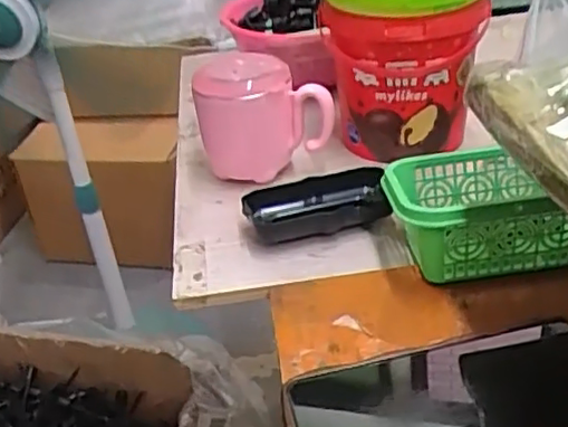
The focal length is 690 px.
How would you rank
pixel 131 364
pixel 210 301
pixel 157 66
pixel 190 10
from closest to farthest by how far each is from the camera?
pixel 210 301 < pixel 131 364 < pixel 157 66 < pixel 190 10

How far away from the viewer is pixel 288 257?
0.481 metres

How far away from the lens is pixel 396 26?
50.5 cm

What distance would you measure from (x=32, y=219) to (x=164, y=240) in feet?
1.222

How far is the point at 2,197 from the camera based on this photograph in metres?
1.947

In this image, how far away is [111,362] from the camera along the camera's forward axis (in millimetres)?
832

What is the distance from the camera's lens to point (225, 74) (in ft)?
1.722

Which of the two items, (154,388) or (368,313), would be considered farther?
(154,388)

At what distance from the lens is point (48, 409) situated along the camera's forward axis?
2.699 ft

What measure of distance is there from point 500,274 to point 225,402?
1.240ft

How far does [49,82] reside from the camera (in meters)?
1.080

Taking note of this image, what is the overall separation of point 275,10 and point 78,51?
720 millimetres

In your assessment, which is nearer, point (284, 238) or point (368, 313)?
point (368, 313)

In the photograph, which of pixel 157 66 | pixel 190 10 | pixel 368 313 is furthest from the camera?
pixel 190 10

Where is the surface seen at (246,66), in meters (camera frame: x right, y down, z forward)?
(-0.029, -0.113, 0.530)

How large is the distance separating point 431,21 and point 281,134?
0.145 m

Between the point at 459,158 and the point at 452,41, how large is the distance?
3.93 inches

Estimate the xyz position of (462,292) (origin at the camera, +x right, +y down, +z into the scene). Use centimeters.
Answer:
(11.0, 4.9, 42.4)

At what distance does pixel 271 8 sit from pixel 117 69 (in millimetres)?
605

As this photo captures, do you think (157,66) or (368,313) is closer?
(368,313)

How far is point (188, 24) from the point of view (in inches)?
64.63

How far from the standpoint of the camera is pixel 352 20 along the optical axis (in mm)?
526

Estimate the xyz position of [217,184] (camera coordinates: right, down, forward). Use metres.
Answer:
(-0.056, -0.024, 0.582)
